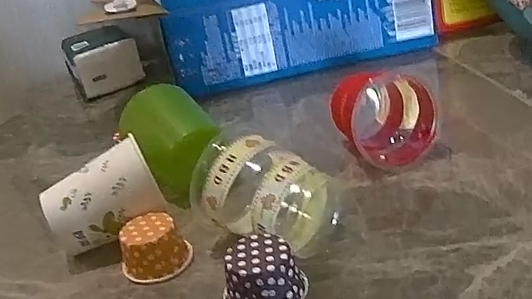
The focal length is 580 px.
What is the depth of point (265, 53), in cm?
62.6
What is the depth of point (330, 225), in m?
0.356
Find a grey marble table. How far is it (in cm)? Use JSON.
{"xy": [520, 249], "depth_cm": 31.6}
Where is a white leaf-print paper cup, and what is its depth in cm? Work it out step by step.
Pixel: (99, 195)
Endpoints: (82, 167), (116, 229)
Apparent size = √((116 - 82)² + (229 - 167)²) = 71 px
Physical size ≈ 5.0 cm
Depth = focal length · physical size / apparent size = 580 · 5.0 / 71 = 40.8 cm
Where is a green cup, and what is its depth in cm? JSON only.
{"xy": [167, 128], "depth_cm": 44.1}
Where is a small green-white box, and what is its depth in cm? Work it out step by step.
Pixel: (99, 59)
Endpoints: (69, 73), (137, 48)
Apparent size = √((137 - 69)² + (73 - 48)²) = 72 px
Physical size ≈ 9.2 cm
Depth = focal length · physical size / apparent size = 580 · 9.2 / 72 = 74.1 cm
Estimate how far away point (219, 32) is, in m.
0.607
